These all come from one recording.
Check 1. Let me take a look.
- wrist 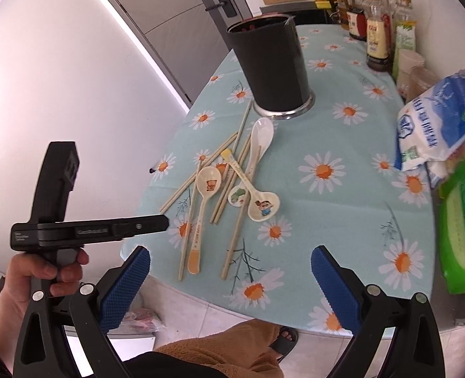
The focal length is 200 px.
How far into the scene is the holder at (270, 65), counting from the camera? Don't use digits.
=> Twenty-four centimetres.
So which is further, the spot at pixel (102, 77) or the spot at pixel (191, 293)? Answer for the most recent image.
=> The spot at pixel (102, 77).
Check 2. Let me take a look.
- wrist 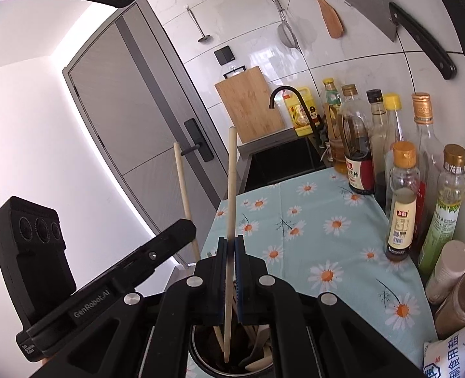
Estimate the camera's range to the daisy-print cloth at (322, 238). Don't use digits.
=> Thirty-eight centimetres.
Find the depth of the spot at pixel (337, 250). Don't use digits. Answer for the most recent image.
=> Thirty-three centimetres.
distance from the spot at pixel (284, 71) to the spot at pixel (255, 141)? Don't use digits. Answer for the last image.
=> Forty-one centimetres.
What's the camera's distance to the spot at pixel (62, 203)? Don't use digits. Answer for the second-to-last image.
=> Fourteen centimetres.
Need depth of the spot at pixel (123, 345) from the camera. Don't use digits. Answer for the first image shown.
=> Seventy-five centimetres.
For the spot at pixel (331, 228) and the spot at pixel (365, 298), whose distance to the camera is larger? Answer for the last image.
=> The spot at pixel (331, 228).
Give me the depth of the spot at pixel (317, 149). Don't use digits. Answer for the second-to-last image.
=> Twenty-six centimetres.
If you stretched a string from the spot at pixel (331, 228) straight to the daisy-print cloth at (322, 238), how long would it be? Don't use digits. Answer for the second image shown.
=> Three centimetres.
